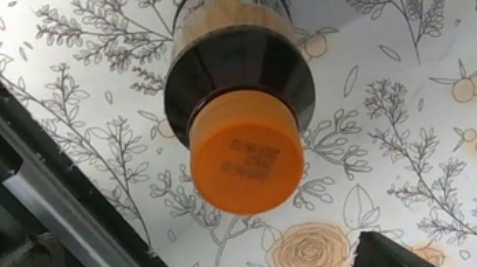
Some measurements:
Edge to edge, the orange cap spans 2.7 cm.
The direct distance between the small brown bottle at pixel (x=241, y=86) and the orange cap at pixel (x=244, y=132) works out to 1.6 cm.
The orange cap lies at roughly 14.2 cm from the camera.
